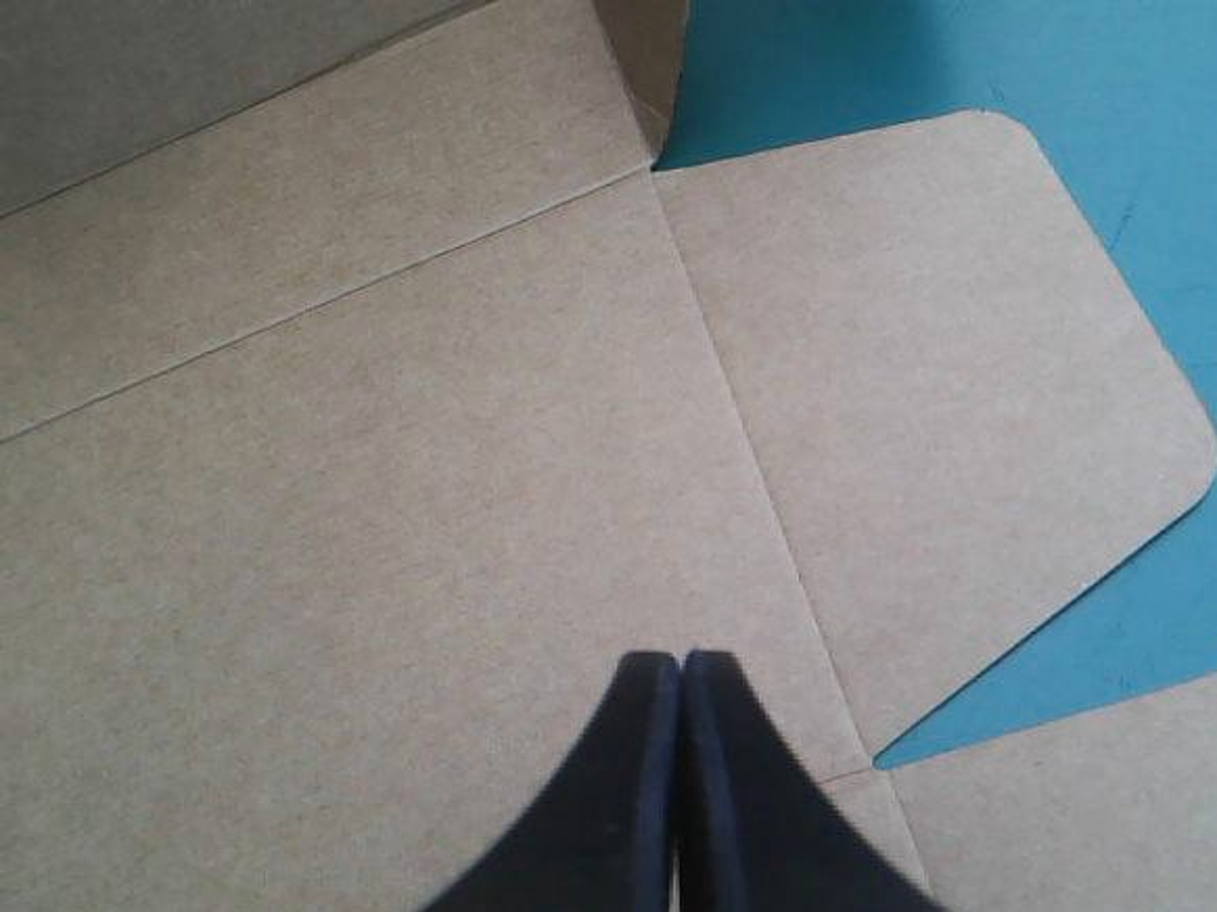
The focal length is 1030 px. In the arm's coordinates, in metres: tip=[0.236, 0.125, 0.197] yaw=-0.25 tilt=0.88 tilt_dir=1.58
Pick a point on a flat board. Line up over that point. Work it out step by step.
Flat board: pixel (419, 419)
Where the gripper would land: (826, 844)
Gap right in the picture ≈ -0.110 m
Gap up in the picture ≈ 0.115 m
Picture right, in the arm's axes = (cos(yaw), sin(yaw)) = (cos(-0.25), sin(-0.25)) = (0.969, -0.247)
Picture up, in the arm's axes = (-sin(yaw), cos(yaw)) = (0.247, 0.969)
Move = gap right × picture right + gap up × picture up = -0.110 × (0.969, -0.247) + 0.115 × (0.247, 0.969) = (-0.078, 0.139) m
New position = tip + move = (0.236, 0.125) + (-0.078, 0.139) = (0.158, 0.264) m
Distance to move = √((-0.078)² + 0.139²) = 0.159 m
Lined up to begin with (within 0.02 m)? 0.159 ≥ 0.02, so no
